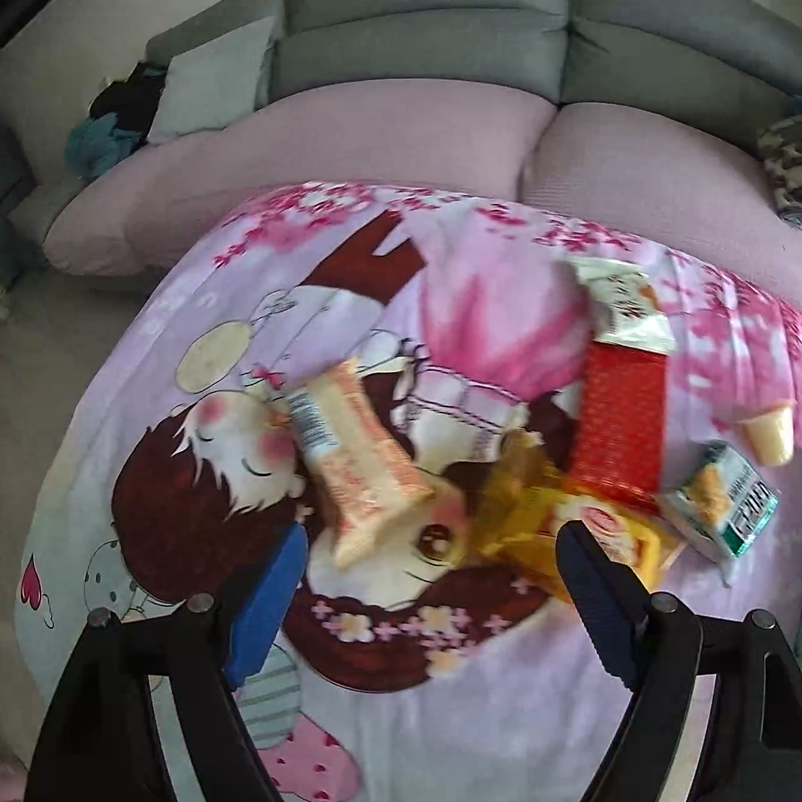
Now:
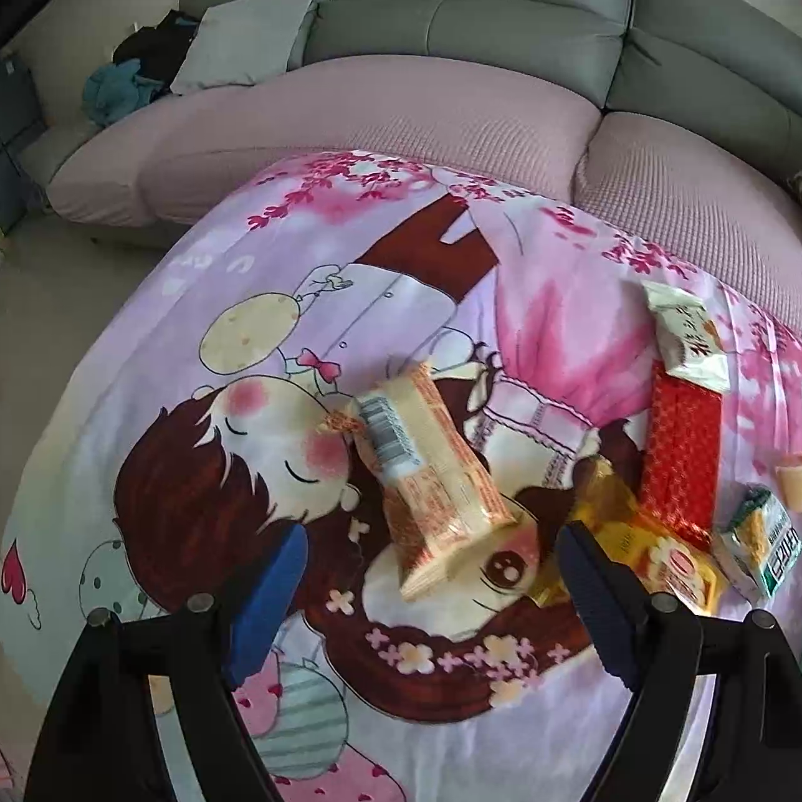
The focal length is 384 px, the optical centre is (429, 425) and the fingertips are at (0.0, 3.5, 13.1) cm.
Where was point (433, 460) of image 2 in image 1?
[345, 440]
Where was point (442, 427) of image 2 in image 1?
[356, 412]
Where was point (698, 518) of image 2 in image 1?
[640, 480]
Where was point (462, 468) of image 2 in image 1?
[372, 445]
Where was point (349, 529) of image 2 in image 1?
[295, 512]
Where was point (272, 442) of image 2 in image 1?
[233, 445]
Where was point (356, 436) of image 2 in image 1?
[292, 429]
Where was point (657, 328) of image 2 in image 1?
[588, 300]
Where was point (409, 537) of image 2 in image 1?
[332, 510]
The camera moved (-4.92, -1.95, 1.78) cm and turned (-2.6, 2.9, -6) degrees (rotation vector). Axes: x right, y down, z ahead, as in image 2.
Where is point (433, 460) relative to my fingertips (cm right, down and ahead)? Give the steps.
Match in image 1: (345, 440)
Lens distortion: small
Corrected for the turn = (345, 440) rotated by (2.6, -2.9, 6) degrees = (324, 413)
Shift in x = 324 - 433 = -109 px
Pixels from centre = 324 - 429 = -105 px
Depth = (focal length · move right - pixels from centre · move ahead) / shift = (384 · (-4.92) - (-105) · 1.78) / (-109) = (-1889.28 - (-186.9)) / (-109) = -1702.38 / (-109) = 15.6 cm
Right of the camera = (x - centre x) · depth / focal length = (433 - 429) · 15.6 / 384 = 0.2 cm
Down from the camera = (y - centre y) · depth / focal length = (460 - 425) · 15.6 / 384 = 1.4 cm
From the fingertips = (right, down, depth) - fingertips = (0.2, 1.4, 15.6) - (0.0, 3.5, 13.1) = (0.2, -2.1, 2.5) cm
Between the fingers? no
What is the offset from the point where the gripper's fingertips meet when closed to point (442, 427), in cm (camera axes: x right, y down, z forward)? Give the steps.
Match in image 1: (356, 412)
Lens distortion: small
Corrected for the turn = (356, 412) rotated by (2.6, -2.9, 6) degrees = (338, 386)
Shift in x = 338 - 442 = -104 px
Pixels from centre = 338 - 429 = -91 px
Depth = (focal length · move right - pixels from centre · move ahead) / shift = (384 · (-4.92) - (-91) · 1.78) / (-104) = (-1889.28 - (-161.98)) / (-104) = -1727.3 / (-104) = 16.6 cm
Right of the camera = (x - centre x) · depth / focal length = (442 - 429) · 16.6 / 384 = 0.6 cm
Down from the camera = (y - centre y) · depth / focal length = (427 - 425) · 16.6 / 384 = 0.1 cm
From the fingertips = (right, down, depth) - fingertips = (0.6, 0.1, 16.6) - (0.0, 3.5, 13.1) = (0.6, -3.4, 3.5) cm
Between the fingers? no
